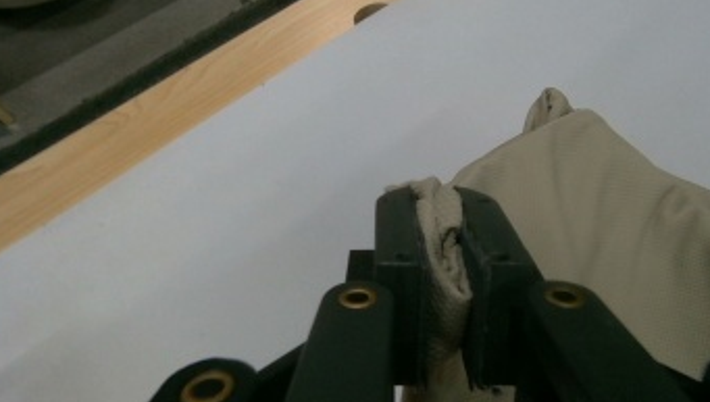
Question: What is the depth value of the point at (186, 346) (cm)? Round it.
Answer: Its depth is about 29 centimetres.

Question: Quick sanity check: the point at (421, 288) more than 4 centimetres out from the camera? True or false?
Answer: true

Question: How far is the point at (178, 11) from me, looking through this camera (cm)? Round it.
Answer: Looks like 146 centimetres.

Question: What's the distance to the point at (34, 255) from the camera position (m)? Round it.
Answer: That's 0.34 metres.

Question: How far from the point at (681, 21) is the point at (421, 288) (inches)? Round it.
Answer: roughly 18 inches

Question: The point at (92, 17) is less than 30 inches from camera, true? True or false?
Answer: false

